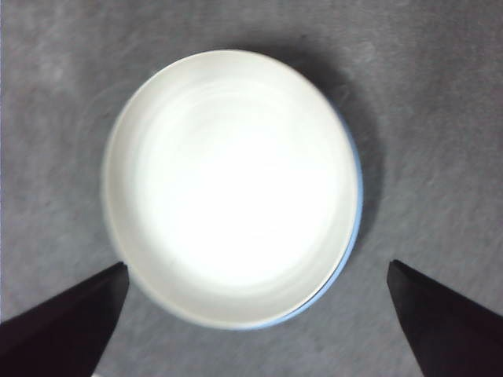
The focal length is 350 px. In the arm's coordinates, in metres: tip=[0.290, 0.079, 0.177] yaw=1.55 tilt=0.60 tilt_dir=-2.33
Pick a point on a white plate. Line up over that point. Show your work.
White plate: at (231, 188)
Spot straight below the gripper: (344, 235)
Gap right in the picture ~ -0.095 m
Gap up in the picture ~ 0.032 m
Picture right, in the arm's axes = (cos(yaw), sin(yaw)) = (cos(1.55), sin(1.55)) = (0.021, 1.000)
Picture up, in the arm's axes = (-sin(yaw), cos(yaw)) = (-1.000, 0.021)
Move = gap right * picture right + gap up * picture up = -0.095 * (0.021, 1.000) + 0.032 * (-1.000, 0.021) = (-0.034, -0.094) m
Goal = tip + move = (0.290, 0.079) + (-0.034, -0.094) = (0.256, -0.015) m
Length of the move = sqrt((-0.034)**2 + (-0.094)**2) = 0.100 m
Lined up to begin with (within 0.02 m)? 0.100 >= 0.02, so no
